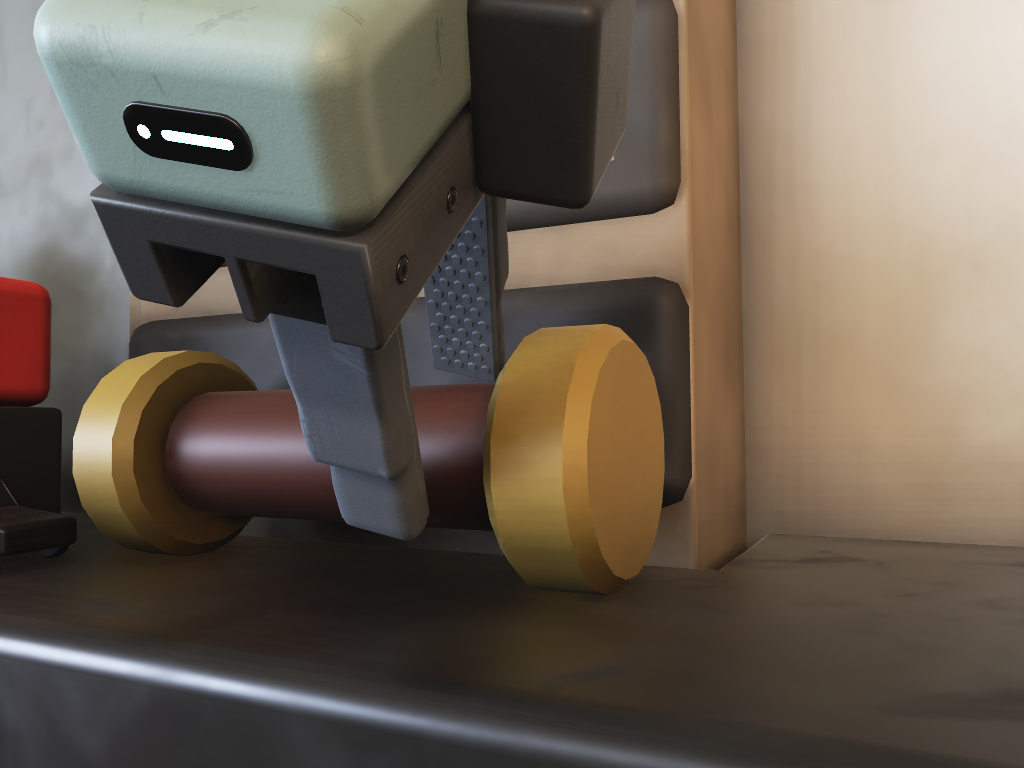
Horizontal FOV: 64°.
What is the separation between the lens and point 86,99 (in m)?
0.110

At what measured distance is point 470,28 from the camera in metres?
0.129

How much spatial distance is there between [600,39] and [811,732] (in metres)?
0.105

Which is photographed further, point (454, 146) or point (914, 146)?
point (914, 146)

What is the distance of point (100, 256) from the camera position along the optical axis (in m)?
0.407

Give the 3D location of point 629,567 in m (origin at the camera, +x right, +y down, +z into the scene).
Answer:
(0.029, 0.045, 0.204)

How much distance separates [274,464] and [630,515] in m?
0.101

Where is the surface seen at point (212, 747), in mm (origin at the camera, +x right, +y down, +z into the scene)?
(-56, 68, 154)

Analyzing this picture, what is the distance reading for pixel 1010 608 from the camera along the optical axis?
0.611ft

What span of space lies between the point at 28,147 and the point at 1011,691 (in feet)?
1.590

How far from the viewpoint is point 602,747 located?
121 millimetres

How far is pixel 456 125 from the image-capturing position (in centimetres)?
13.8

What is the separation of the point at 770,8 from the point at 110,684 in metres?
0.313

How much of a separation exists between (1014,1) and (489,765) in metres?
0.301

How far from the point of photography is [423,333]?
11.11 inches

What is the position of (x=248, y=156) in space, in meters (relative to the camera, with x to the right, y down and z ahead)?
(-0.034, -0.030, 0.107)

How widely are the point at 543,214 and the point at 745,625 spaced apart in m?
0.148

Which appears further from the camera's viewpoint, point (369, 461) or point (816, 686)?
point (369, 461)

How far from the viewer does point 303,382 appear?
0.543 feet

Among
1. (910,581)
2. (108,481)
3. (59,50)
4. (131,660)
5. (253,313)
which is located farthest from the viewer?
(108,481)

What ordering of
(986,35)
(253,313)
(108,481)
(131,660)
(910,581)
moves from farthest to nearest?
(986,35), (108,481), (910,581), (131,660), (253,313)

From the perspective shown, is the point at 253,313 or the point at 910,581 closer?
the point at 253,313

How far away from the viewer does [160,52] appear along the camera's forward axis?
4.01 inches
